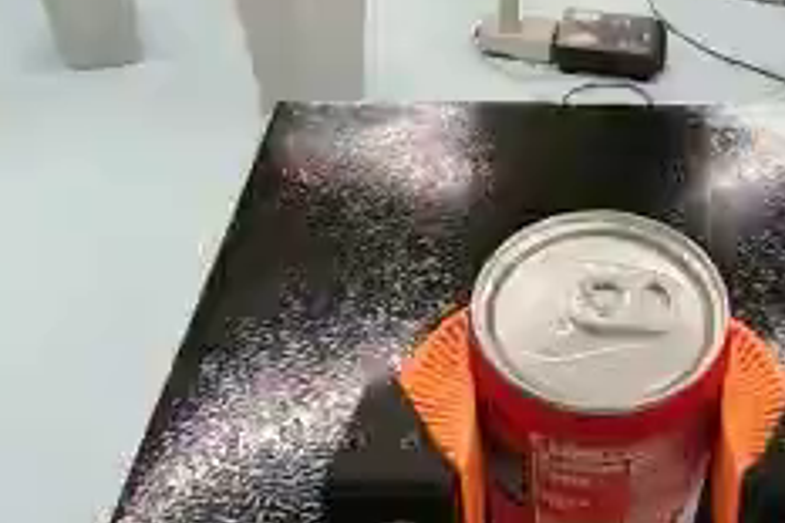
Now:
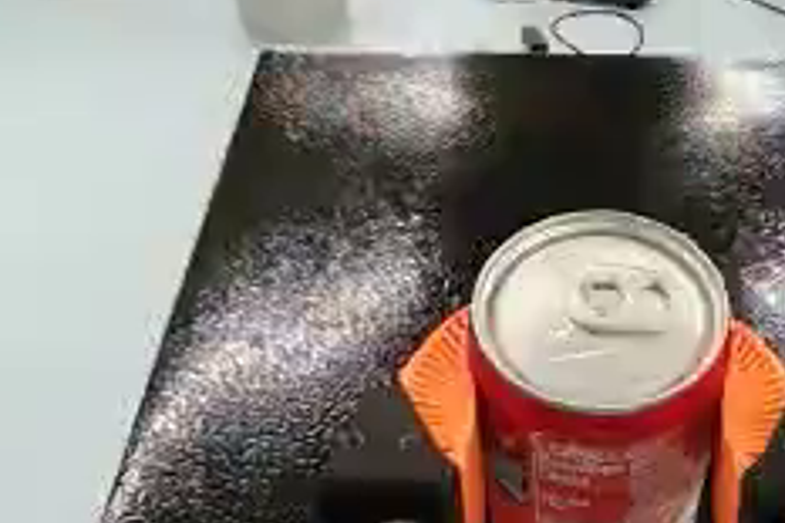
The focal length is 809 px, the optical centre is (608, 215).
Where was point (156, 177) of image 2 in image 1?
[169, 248]
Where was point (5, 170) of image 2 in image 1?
[20, 242]
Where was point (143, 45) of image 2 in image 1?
[162, 120]
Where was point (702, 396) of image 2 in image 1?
moved
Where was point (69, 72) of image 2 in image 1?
[88, 146]
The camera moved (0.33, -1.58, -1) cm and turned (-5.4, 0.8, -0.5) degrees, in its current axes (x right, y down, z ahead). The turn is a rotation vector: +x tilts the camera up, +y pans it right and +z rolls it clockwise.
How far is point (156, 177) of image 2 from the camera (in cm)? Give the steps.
Match in image 1: (169, 248)
Lens distortion: small
Corrected for the turn = (169, 248) rotated by (5.4, -0.8, 0.5) degrees = (154, 168)
Parallax in y = 168 - 177 = -9 px, too small to triangulate
Depth ≈ 160.3 cm
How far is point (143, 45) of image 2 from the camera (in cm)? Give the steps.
Match in image 1: (162, 120)
Lens distortion: small
Corrected for the turn = (162, 120) rotated by (5.4, -0.8, 0.5) degrees = (141, 36)
Parallax in y = 36 - 45 = -9 px, too small to triangulate
Depth ≈ 198.8 cm
